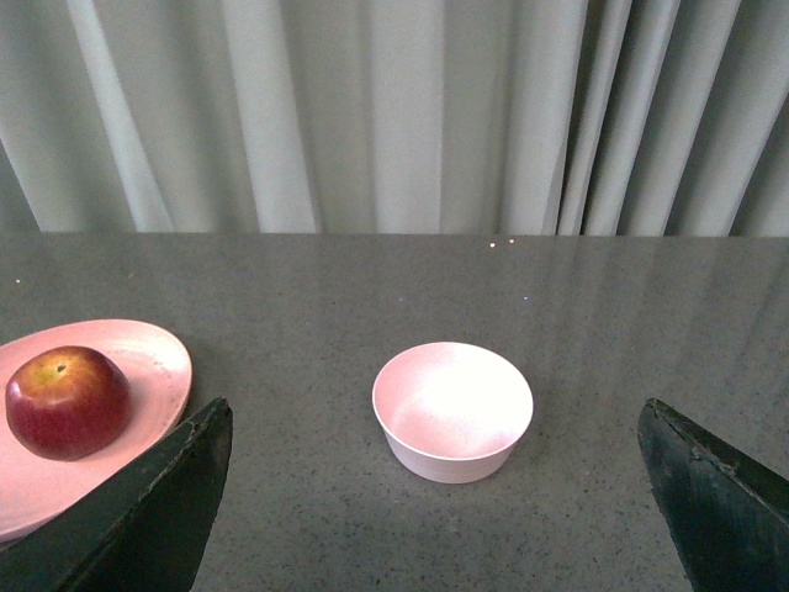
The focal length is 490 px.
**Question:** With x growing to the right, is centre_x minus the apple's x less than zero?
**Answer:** no

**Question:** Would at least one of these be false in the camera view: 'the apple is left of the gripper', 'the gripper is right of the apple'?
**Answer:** no

